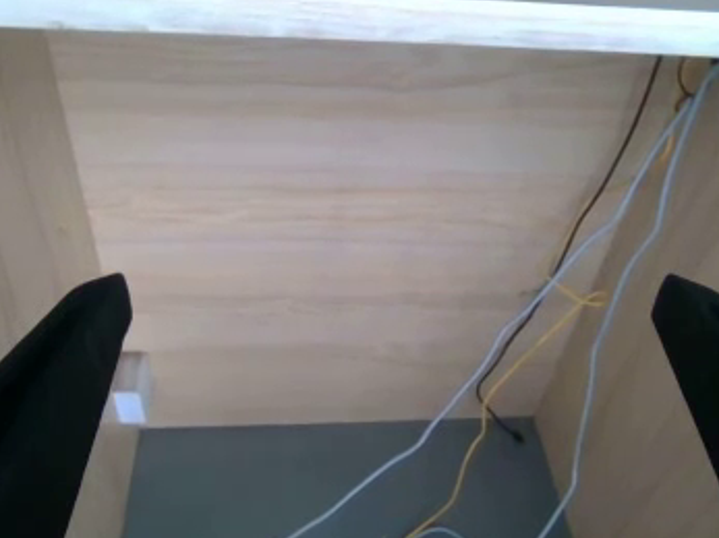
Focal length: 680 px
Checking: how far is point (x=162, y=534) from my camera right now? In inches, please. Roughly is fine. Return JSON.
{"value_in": 41}
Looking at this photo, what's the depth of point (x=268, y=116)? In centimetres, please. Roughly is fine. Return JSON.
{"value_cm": 81}
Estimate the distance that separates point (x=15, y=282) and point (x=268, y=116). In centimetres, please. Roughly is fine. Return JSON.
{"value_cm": 34}
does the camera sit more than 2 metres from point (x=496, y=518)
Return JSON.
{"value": false}
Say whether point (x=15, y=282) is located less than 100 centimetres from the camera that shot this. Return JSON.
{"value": true}
